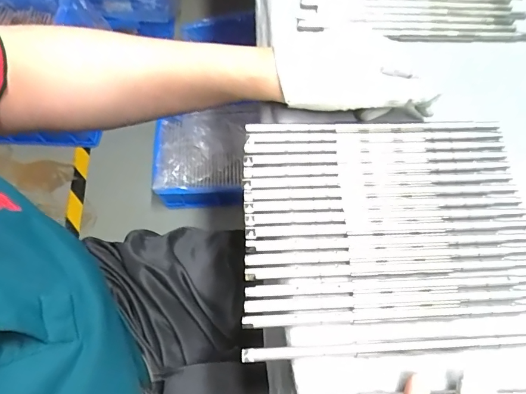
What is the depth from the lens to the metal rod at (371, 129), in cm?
32.0
